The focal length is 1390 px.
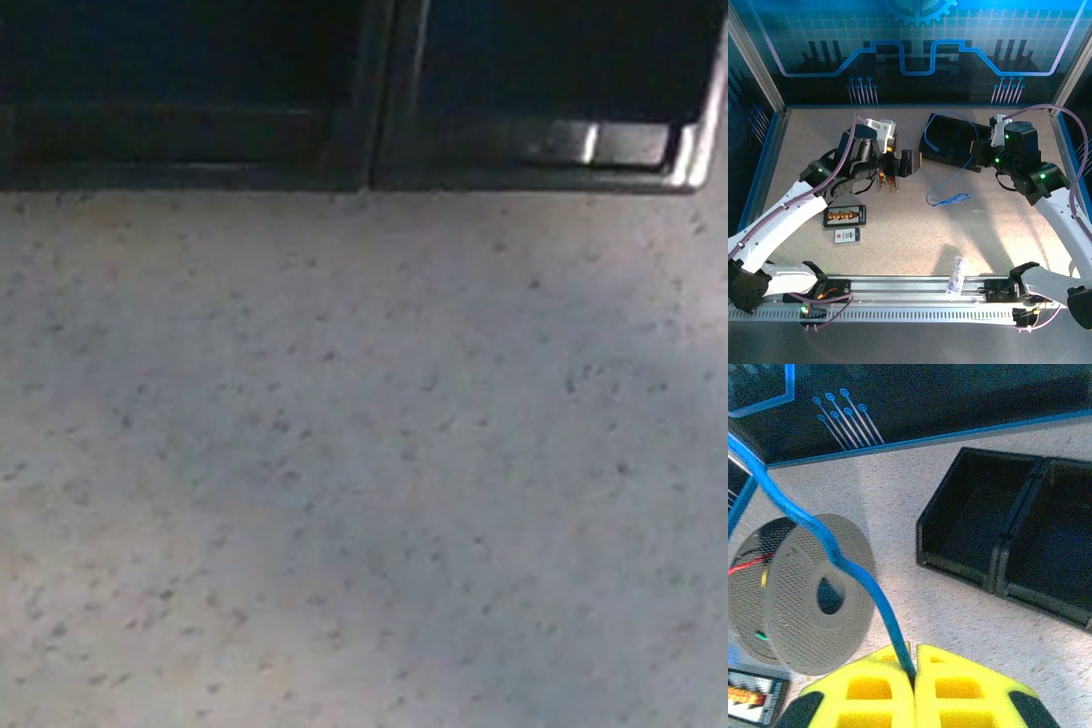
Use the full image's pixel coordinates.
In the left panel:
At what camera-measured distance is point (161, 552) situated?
0.40 m

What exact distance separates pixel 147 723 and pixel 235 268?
5.31 inches

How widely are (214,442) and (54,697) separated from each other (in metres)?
0.08

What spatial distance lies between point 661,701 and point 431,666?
2.89 inches

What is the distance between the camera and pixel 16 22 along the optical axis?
17.35 inches

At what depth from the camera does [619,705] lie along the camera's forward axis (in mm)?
420

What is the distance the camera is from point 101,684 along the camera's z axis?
0.38 metres

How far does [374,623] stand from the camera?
16.10 inches

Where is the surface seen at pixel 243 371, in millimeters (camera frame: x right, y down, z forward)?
(-35, 1, 425)

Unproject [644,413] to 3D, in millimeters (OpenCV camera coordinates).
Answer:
(94, 16, 460)

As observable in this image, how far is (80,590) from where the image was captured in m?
0.39

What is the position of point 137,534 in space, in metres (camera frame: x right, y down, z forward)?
(-0.061, 0.046, 0.399)

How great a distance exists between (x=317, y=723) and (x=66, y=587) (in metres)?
0.08

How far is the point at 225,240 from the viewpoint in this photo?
1.442 ft

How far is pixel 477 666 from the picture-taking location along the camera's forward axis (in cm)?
41.2

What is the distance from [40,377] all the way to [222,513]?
0.209 feet

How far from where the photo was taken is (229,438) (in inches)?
16.40

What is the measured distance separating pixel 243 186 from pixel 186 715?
14.9 cm
